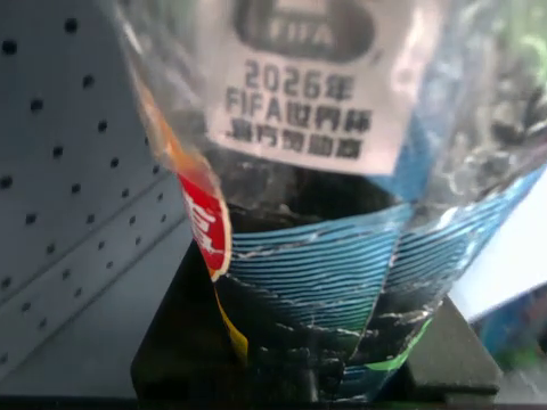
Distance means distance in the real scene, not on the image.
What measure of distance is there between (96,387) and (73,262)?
0.072m

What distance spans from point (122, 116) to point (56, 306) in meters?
0.112

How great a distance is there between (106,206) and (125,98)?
2.34 inches

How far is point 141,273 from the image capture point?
245 millimetres

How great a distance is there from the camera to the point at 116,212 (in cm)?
20.5

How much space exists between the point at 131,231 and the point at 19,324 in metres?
0.075

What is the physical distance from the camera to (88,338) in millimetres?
214

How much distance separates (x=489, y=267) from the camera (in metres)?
0.306

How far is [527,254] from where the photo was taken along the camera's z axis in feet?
1.054

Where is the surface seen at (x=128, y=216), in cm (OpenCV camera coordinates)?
(-8.6, 0.7, 21.6)

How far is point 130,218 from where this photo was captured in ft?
0.717

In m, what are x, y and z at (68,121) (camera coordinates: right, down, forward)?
(-0.085, -0.035, 0.151)

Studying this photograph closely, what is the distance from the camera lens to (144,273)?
0.246m

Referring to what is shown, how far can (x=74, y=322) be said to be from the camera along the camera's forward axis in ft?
0.713

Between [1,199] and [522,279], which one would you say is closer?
[1,199]

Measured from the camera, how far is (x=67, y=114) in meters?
0.149

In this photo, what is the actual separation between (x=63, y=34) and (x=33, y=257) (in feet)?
0.333

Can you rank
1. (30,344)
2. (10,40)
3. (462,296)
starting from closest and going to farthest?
(10,40)
(30,344)
(462,296)

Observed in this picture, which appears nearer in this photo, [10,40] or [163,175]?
[10,40]

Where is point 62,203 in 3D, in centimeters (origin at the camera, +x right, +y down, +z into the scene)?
(-9.8, -0.1, 16.9)

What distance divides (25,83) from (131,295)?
14.7 cm

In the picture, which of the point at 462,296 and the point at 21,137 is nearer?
the point at 21,137

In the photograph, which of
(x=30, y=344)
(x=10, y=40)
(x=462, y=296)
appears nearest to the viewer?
(x=10, y=40)
